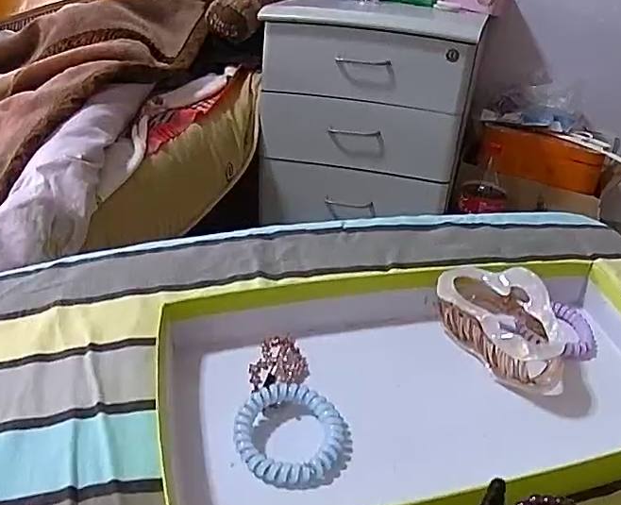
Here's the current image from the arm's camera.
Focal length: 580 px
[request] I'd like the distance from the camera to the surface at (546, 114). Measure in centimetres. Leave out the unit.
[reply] 127.4
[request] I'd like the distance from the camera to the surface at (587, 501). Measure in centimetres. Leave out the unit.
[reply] 23.2
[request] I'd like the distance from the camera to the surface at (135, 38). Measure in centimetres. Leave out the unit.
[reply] 106.1
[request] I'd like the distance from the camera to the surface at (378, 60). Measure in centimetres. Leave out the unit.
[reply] 101.3
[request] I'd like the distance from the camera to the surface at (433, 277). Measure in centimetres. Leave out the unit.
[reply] 34.5
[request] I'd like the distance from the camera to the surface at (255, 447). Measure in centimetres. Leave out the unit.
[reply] 25.2
